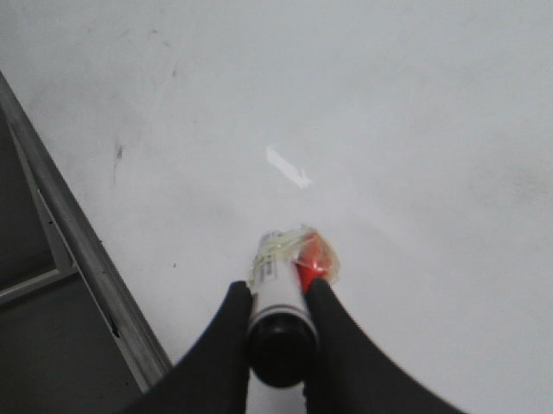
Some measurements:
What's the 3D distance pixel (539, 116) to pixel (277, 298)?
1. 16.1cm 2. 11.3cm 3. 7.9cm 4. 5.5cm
1
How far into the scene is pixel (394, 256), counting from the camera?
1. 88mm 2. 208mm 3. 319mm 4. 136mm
2
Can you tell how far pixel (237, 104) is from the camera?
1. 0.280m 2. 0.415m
1
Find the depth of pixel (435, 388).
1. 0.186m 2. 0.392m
1
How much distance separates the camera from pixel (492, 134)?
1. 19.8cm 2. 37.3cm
1
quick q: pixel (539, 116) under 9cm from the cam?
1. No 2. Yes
1
